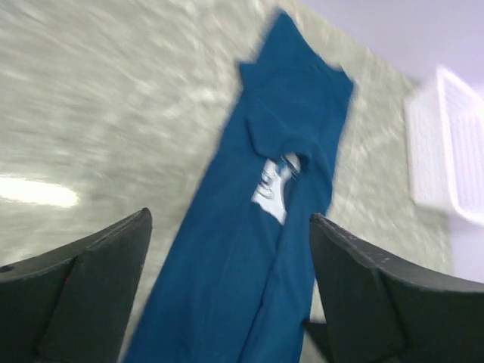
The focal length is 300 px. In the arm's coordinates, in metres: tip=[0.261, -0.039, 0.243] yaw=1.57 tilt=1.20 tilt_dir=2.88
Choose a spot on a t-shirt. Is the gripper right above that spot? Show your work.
T-shirt: at (249, 249)
Going straight down, the gripper lands at: (124, 237)
Error right in the picture ≈ 0.174 m
Error up in the picture ≈ -0.010 m
Picture right, in the arm's axes = (cos(yaw), sin(yaw)) = (cos(1.57), sin(1.57)) = (0.001, 1.000)
Picture up, in the arm's axes = (-sin(yaw), cos(yaw)) = (-1.000, 0.001)
Move = error right × picture right + error up × picture up = 0.174 × (0.001, 1.000) + (-0.010) × (-1.000, 0.001) = (0.010, 0.174) m
Goal = tip + move = (0.261, -0.039) + (0.010, 0.174) = (0.271, 0.135) m
Distance to move = √(0.010² + 0.174²) = 0.174 m
Lined up (within 0.02 m)? 0.174 ≥ 0.02, so no
